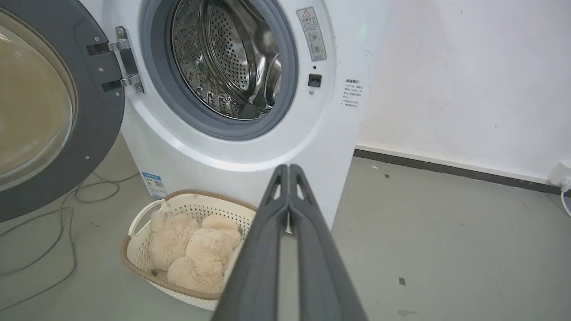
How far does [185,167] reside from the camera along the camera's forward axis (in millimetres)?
604

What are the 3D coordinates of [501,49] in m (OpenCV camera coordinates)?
(0.694, -0.348, 0.661)

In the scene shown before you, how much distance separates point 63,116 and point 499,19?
1.146m

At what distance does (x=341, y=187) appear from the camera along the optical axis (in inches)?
19.45

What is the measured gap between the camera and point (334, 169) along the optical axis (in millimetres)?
472

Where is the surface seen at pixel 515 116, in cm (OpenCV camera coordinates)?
(83.8, -15.4, 75.5)

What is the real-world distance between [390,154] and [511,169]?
48.6 cm

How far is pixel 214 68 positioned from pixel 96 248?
0.688 metres

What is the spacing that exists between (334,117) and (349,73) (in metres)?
0.080

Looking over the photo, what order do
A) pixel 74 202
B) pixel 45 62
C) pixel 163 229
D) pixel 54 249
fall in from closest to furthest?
pixel 45 62, pixel 163 229, pixel 54 249, pixel 74 202

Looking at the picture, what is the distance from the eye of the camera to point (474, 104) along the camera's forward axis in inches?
30.38

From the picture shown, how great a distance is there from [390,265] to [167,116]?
0.727 m

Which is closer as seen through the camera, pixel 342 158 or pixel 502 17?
pixel 342 158

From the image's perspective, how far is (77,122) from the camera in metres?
0.420

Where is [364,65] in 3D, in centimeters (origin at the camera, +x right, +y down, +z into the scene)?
(12.7, -14.7, 34.3)

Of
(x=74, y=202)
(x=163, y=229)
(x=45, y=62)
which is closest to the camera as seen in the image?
(x=45, y=62)

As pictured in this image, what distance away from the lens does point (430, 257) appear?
0.638 metres

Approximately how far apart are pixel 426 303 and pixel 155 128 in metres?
0.821

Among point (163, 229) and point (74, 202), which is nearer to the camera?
point (163, 229)

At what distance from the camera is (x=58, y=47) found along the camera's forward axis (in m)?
0.358

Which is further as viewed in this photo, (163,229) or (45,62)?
(163,229)

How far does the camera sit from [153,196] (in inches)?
29.44

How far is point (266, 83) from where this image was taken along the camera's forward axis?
2.671ft
